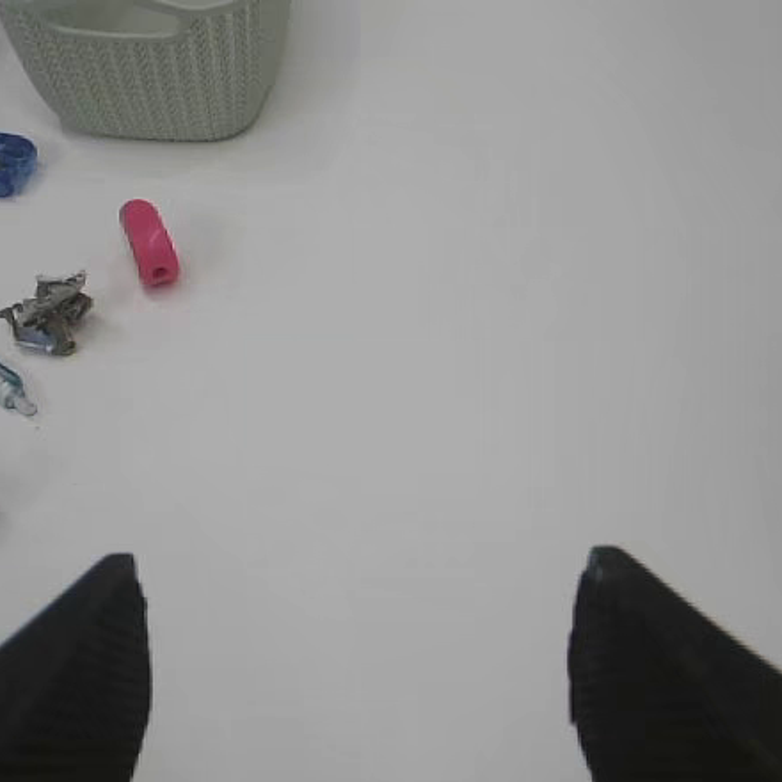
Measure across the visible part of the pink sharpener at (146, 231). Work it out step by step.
Actual size ≈ 4.5 cm
Endpoints: (136, 200), (165, 288)
Apparent size = √((165 − 136)² + (288 − 200)²) = 93 px
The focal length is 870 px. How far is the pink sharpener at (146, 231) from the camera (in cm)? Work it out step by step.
Distance = focal length × actual size / apparent size = 870 × 4.5 / 93 = 42.1 cm
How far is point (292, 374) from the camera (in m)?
0.416
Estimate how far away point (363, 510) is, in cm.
37.3
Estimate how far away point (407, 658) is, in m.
0.334
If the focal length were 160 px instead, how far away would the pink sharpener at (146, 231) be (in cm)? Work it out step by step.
Distance = focal length × actual size / apparent size = 160 × 4.5 / 93 = 7.7 cm
